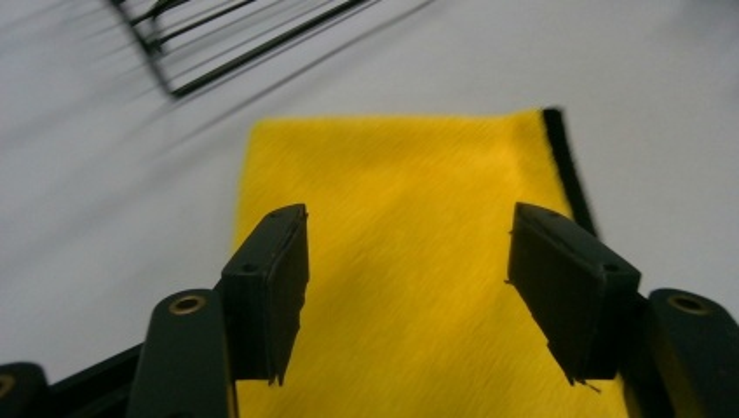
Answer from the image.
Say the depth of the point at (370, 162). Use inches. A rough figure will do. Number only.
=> 7
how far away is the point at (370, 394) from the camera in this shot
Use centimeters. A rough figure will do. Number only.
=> 13
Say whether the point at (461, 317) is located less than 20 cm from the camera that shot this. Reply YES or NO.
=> YES
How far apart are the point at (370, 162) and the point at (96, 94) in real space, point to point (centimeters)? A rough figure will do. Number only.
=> 15
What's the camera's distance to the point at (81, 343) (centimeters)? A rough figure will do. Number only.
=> 14
